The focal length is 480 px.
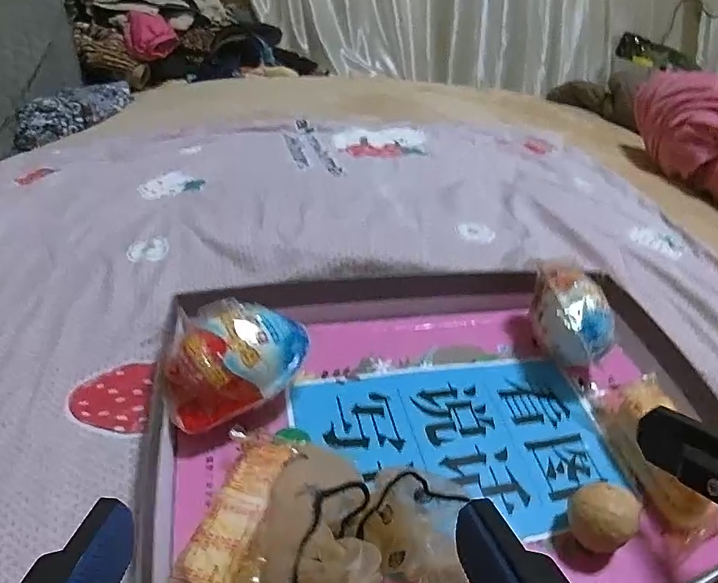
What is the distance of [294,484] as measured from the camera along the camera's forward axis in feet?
0.40

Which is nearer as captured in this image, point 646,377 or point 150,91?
point 646,377

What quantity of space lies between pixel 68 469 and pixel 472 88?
1449 mm

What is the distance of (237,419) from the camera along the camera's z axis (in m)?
0.23

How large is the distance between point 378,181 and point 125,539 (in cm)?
45.2

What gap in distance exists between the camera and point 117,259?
13.56 inches

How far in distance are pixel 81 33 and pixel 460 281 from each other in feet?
5.28

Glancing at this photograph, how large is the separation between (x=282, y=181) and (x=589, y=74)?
2.91 metres

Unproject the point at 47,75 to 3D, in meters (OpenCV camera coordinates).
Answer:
(-0.778, -0.613, 0.991)

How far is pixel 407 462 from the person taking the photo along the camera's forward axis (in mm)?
215

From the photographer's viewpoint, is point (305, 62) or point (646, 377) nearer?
point (646, 377)

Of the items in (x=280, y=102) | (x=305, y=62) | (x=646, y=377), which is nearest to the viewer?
(x=646, y=377)

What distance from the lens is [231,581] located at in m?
0.13

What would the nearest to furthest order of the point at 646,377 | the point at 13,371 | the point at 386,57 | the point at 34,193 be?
the point at 13,371, the point at 646,377, the point at 34,193, the point at 386,57

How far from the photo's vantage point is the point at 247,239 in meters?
0.37

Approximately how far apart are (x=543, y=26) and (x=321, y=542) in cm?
300.3

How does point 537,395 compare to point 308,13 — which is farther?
point 308,13

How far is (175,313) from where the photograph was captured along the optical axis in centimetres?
26.3

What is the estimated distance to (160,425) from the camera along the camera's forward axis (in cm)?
19.8

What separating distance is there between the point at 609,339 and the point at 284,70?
167.7cm

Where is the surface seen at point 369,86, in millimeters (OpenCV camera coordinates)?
(41, -553, 1220)

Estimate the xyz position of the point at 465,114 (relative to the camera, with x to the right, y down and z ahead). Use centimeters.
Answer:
(23.0, -37.9, 96.5)

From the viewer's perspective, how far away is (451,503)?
6.44 inches
